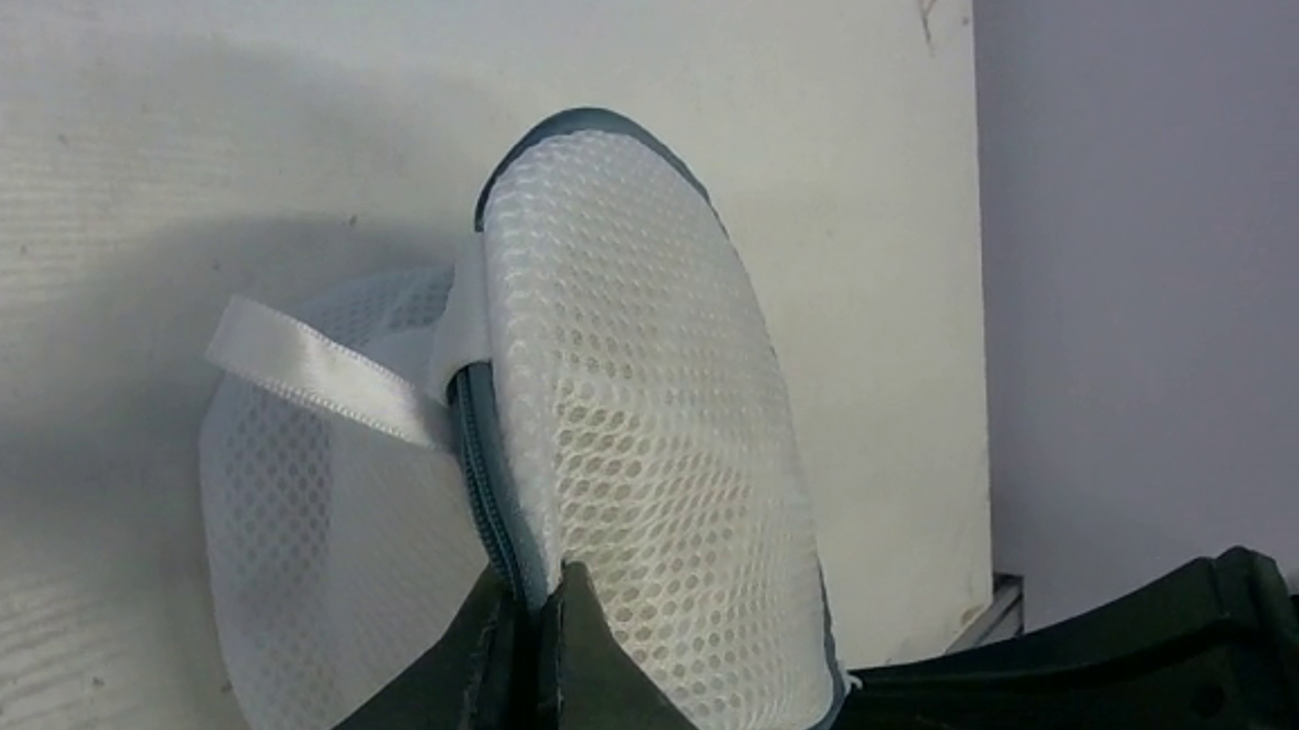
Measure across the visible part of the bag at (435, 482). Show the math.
Real size ~ 14.8 cm
Edge pixels: (207, 524), (789, 419)
Apparent size = sqrt((789 - 207)**2 + (524 - 419)**2) = 591 px
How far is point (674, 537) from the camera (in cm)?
17.1
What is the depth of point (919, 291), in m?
0.569
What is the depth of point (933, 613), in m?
0.604
